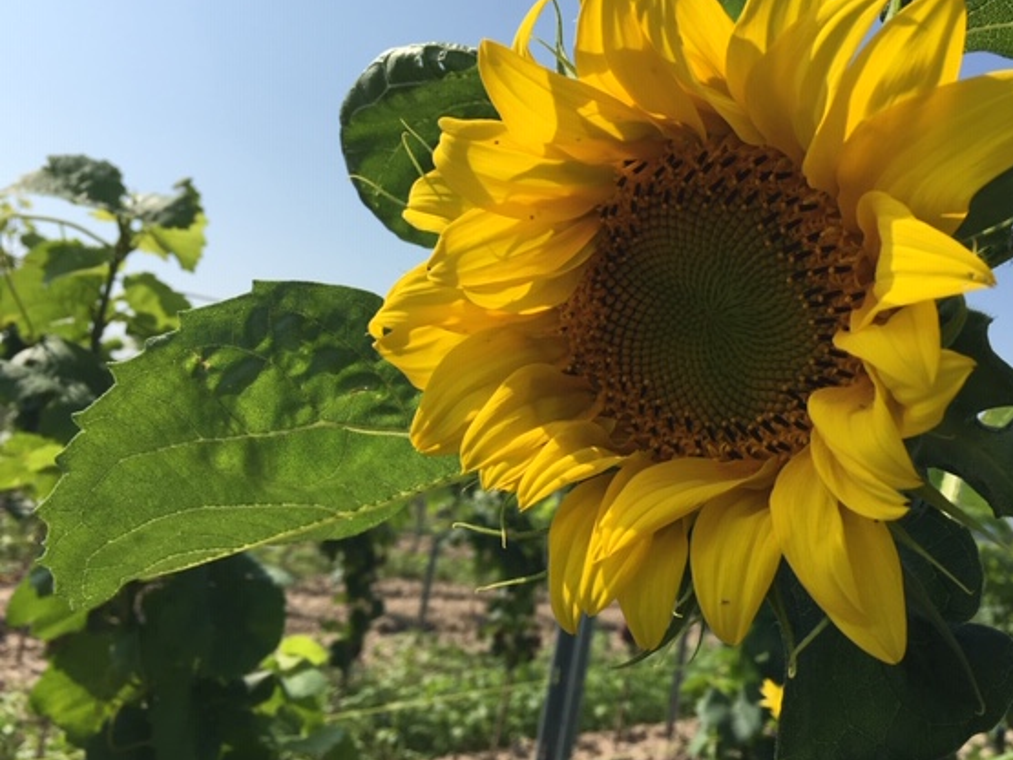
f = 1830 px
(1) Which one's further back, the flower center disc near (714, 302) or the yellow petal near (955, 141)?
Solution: The flower center disc.
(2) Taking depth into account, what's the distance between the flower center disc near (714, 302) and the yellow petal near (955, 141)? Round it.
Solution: 12 cm.
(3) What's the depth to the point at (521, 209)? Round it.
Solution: 49 cm.
